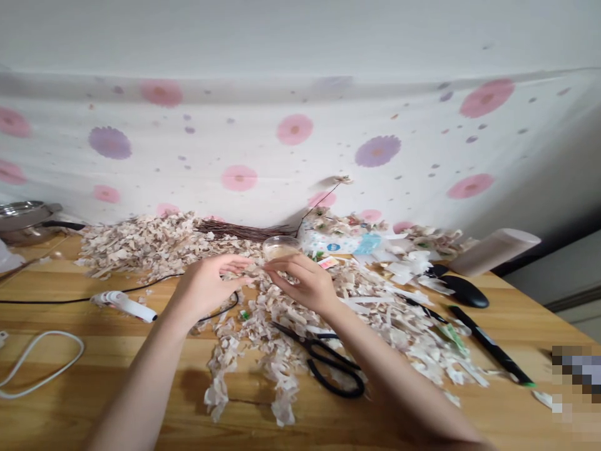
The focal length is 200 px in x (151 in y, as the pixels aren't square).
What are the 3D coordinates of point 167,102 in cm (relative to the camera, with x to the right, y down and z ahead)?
(-24.7, -31.5, 31.4)

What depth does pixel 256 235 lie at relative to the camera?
599 mm

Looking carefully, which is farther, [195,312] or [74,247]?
[74,247]

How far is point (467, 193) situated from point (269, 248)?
1.897 ft

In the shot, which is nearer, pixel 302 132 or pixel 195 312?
pixel 195 312

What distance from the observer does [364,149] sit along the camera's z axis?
0.512 metres

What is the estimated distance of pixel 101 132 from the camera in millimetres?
313

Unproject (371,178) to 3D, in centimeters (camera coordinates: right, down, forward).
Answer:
(17.1, -16.3, 58.9)

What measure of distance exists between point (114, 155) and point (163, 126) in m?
0.160

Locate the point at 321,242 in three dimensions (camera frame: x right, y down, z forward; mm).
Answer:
(50, 62, 583)

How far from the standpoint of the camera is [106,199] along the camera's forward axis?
0.434 m

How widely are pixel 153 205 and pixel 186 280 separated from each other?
446 millimetres

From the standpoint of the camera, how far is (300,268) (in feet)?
0.881

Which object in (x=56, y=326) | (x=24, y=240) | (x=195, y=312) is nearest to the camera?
(x=195, y=312)

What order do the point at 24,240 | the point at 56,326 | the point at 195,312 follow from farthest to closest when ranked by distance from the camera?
1. the point at 24,240
2. the point at 56,326
3. the point at 195,312

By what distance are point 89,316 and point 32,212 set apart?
0.402 metres

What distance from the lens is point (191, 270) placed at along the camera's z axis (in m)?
0.213

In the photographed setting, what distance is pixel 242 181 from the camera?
50.5cm

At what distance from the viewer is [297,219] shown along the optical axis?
648 mm

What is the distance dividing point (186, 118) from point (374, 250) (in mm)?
657

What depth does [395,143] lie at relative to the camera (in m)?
0.519

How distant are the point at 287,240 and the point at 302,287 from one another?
36.0 centimetres

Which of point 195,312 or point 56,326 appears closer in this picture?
point 195,312
